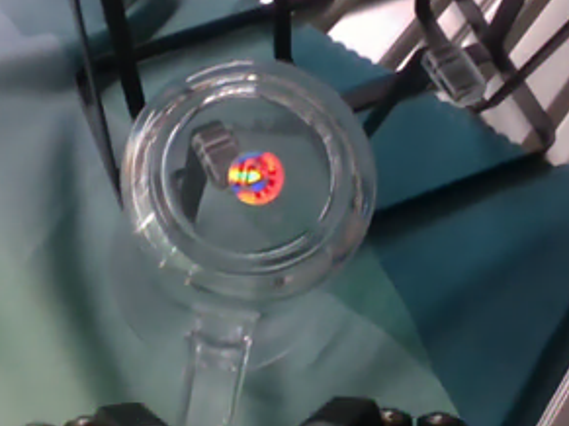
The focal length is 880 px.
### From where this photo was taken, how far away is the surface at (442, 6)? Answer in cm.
I'd estimate 45.6 centimeters.

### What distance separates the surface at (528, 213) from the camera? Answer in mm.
The surface at (528, 213) sits about 405 millimeters away.

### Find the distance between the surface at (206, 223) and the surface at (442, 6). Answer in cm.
About 25.9 centimeters.

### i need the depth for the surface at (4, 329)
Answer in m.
Estimated at 0.360 meters.

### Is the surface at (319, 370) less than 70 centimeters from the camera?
Yes

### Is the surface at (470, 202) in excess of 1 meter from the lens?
No

